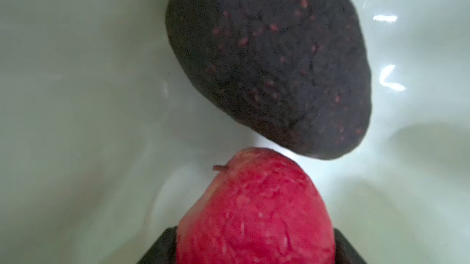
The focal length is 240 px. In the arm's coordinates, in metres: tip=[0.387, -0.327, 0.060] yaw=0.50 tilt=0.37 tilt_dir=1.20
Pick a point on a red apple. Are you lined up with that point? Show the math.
Red apple: at (256, 244)
Spot straight below the gripper: (250, 244)
Error right in the picture ≈ -0.004 m
Error up in the picture ≈ 0.018 m
Picture right, in the arm's axes = (cos(yaw), sin(yaw)) = (cos(0.50), sin(0.50)) = (0.878, 0.479)
Picture up, in the arm's axes = (-sin(yaw), cos(yaw)) = (-0.479, 0.878)
Move = error right * picture right + error up * picture up = -0.004 * (0.878, 0.479) + 0.018 * (-0.479, 0.878) = (-0.012, 0.014) m
Goal = tip + move = (0.387, -0.327) + (-0.012, 0.014) = (0.375, -0.313) m
Distance to move = sqrt((-0.012)^2 + 0.014^2) = 0.018 m
Lined up (within 0.02 m)? 0.018 < 0.02, so yes
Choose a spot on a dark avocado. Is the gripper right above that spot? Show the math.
Dark avocado: at (267, 47)
Spot straight below the gripper: (250, 244)
Error right in the picture ≈ 0.002 m
Error up in the picture ≈ 0.071 m
Picture right, in the arm's axes = (cos(yaw), sin(yaw)) = (cos(0.50), sin(0.50)) = (0.878, 0.479)
Picture up, in the arm's axes = (-sin(yaw), cos(yaw)) = (-0.479, 0.878)
Move = error right * picture right + error up * picture up = 0.002 * (0.878, 0.479) + 0.071 * (-0.479, 0.878) = (-0.032, 0.063) m
Goal = tip + move = (0.387, -0.327) + (-0.032, 0.063) = (0.355, -0.264) m
Distance to move = sqrt((-0.032)^2 + 0.063^2) = 0.071 m
Lined up (within 0.02 m)? 0.071 >= 0.02, so no
